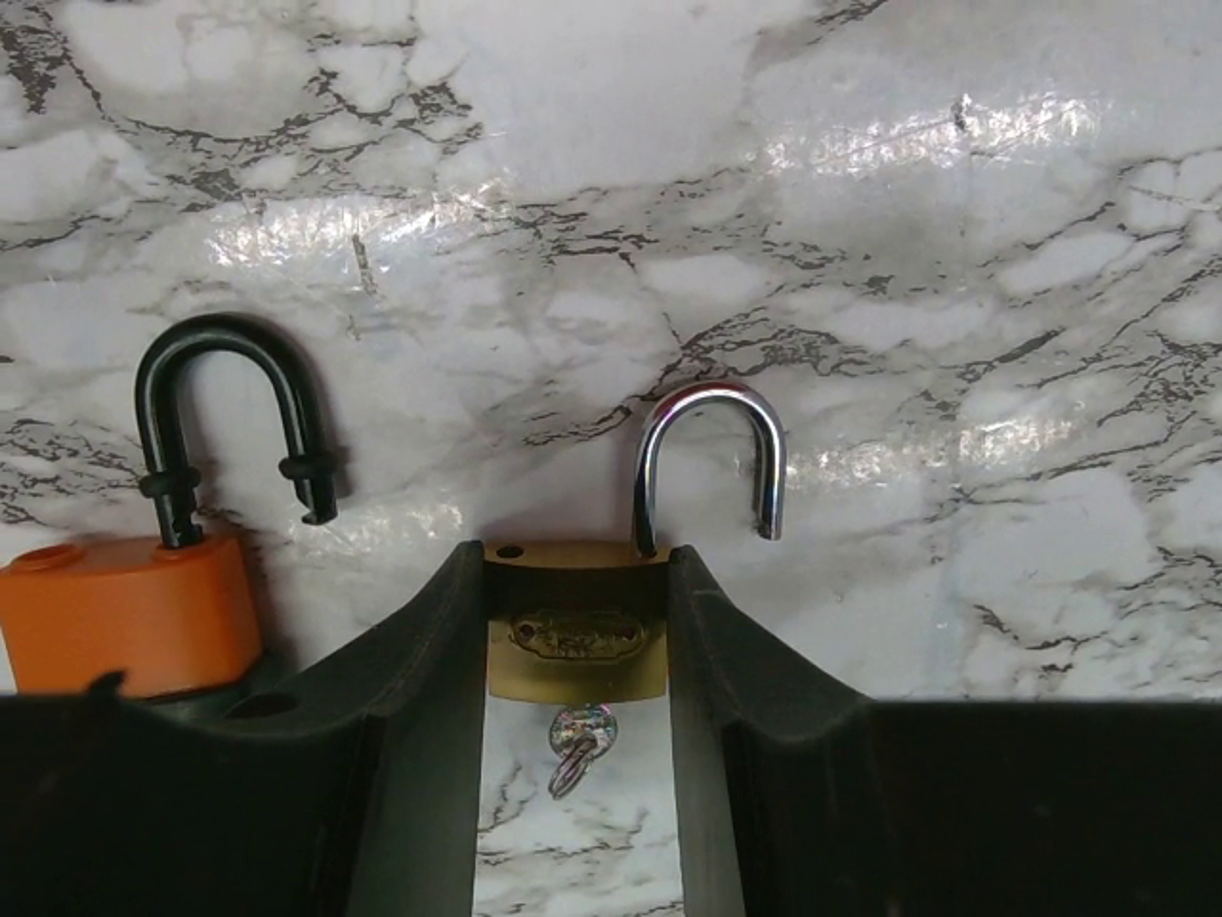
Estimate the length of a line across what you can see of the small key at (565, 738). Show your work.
Real size ≈ 1.2 cm
Edges: (551, 726), (591, 762)
Apparent size = √((591 − 551)² + (762 − 726)²) = 54 px
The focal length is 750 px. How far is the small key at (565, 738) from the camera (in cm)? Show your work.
Distance from the camera = focal length × real size / apparent size = 750 × 1.2 / 54 = 16.7 cm
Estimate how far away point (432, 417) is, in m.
0.145
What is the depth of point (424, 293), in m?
0.137
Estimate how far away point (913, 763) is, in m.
0.033
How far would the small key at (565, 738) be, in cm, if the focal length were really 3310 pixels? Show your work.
Distance from the camera = focal length × real size / apparent size = 3310 × 1.2 / 54 = 73.6 cm
